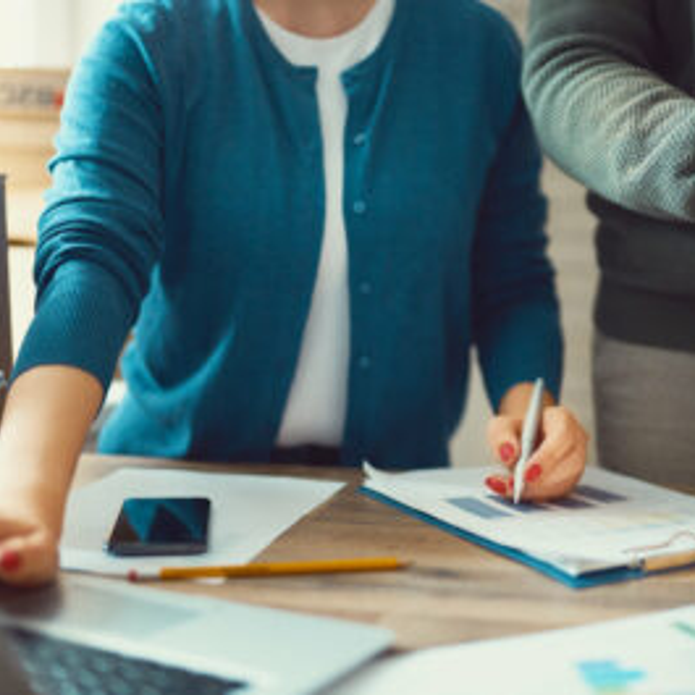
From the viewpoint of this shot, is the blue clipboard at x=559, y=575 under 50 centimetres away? no
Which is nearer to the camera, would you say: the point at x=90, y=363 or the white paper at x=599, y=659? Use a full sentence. When the point at x=90, y=363 and the white paper at x=599, y=659 are compared by distance to the camera, the closer is the white paper at x=599, y=659.
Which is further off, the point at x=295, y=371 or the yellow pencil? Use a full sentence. Comparing the point at x=295, y=371 with the yellow pencil, the object at greater depth is the point at x=295, y=371.
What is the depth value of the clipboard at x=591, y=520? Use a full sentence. The range from the camera to the clipboard at x=591, y=520 is 125 centimetres.
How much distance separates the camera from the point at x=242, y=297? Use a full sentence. The picture puts the point at x=242, y=297 at a depth of 156 centimetres.
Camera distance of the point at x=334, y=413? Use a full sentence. The point at x=334, y=413 lies at roughly 162 centimetres from the camera.
